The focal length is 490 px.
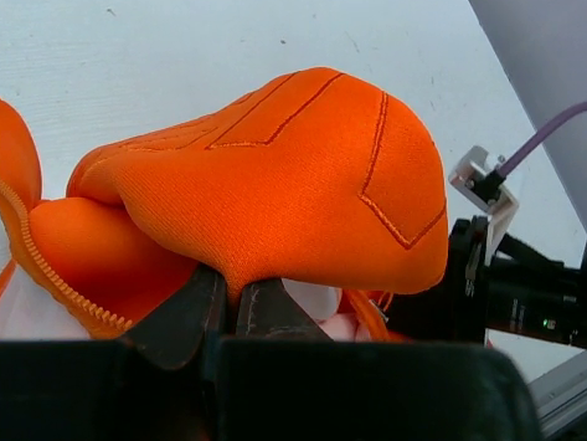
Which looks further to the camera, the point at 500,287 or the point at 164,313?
the point at 500,287

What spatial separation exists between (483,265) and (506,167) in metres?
0.076

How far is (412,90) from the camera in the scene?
679 mm

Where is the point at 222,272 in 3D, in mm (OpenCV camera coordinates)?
(-17, 12, 114)

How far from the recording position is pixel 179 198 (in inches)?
4.85

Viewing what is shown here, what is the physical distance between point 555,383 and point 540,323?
0.328 metres

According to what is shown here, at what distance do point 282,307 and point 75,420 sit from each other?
0.065m

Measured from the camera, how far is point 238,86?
0.549 metres

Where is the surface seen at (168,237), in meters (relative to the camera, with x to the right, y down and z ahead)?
(-0.031, 0.004, 0.120)

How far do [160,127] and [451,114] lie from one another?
41.8 cm

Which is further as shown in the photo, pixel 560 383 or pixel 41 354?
pixel 560 383

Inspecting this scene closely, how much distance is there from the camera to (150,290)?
5.79 inches

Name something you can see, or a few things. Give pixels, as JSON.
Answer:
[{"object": "zipper teeth", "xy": [67, 290]}]

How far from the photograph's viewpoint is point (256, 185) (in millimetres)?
127

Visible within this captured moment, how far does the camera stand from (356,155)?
0.137m

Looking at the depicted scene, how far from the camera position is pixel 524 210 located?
702mm

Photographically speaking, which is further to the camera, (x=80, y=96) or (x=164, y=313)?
(x=80, y=96)

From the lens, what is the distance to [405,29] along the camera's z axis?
71.7 centimetres
